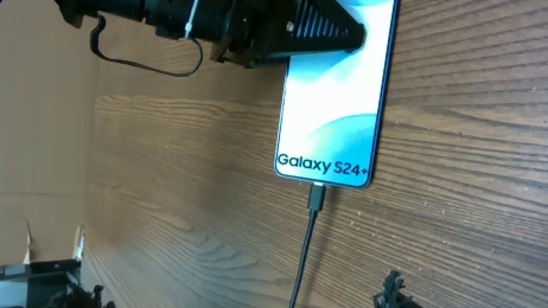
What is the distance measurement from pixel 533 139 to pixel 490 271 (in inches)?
3.22

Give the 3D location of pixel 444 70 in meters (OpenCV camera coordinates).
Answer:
(0.113, -0.056, 0.270)

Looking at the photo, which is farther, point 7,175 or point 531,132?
point 7,175

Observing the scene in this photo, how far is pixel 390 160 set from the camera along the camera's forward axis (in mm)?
294

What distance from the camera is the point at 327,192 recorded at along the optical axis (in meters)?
0.33

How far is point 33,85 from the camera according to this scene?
2.458 ft

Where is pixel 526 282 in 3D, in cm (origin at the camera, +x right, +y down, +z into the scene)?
(14.2, 7.3, 22.7)

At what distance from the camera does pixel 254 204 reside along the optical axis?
40.4cm

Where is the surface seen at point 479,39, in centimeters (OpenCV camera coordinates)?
(12.9, -7.2, 25.5)

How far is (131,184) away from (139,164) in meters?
0.05

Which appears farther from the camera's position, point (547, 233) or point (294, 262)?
point (294, 262)

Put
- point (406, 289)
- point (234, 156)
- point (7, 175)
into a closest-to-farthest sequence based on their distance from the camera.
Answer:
point (406, 289), point (234, 156), point (7, 175)

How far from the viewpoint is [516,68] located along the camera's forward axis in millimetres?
239

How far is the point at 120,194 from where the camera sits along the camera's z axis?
68.3 centimetres

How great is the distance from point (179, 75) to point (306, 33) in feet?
1.02

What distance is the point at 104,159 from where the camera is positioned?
2.469 ft

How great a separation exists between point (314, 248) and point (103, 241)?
1.809ft

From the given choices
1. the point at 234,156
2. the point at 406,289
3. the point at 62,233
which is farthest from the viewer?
the point at 62,233

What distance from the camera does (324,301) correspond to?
32.9 cm

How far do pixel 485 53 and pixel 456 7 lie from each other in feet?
0.13

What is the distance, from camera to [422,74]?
0.920ft

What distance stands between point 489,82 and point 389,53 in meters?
0.07
